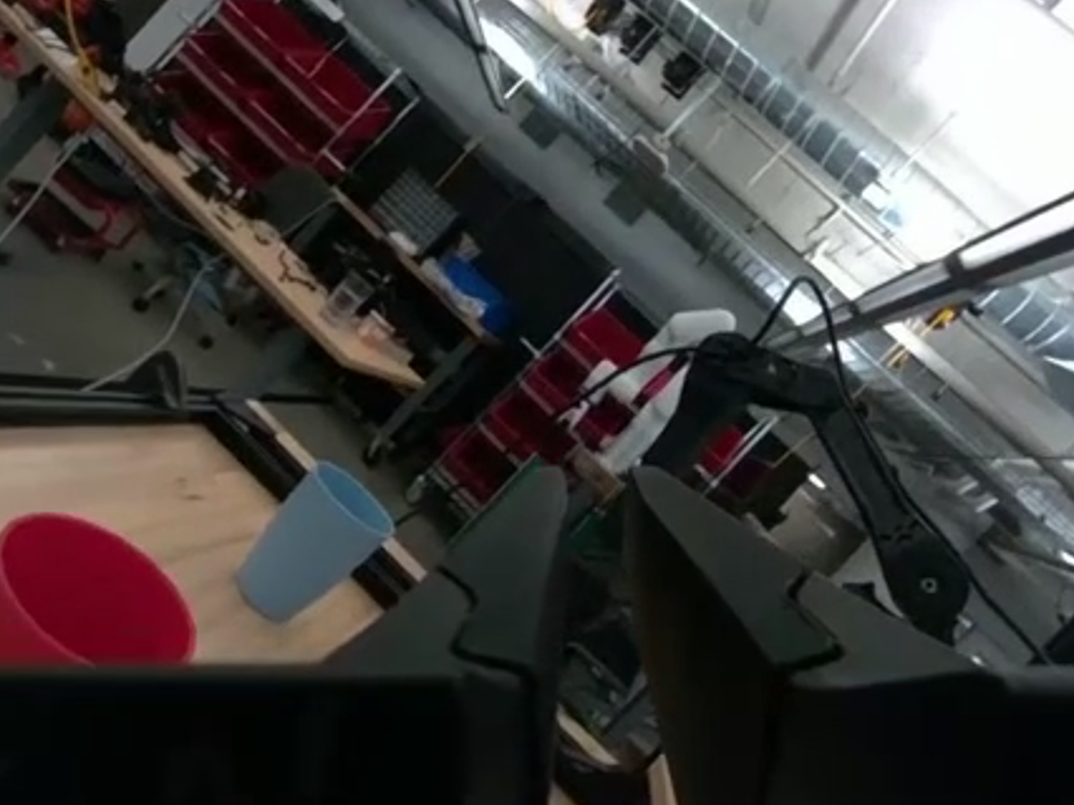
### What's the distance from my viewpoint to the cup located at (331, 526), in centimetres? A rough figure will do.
58 centimetres

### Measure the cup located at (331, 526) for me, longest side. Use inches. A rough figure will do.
5 inches

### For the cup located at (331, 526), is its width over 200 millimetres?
no

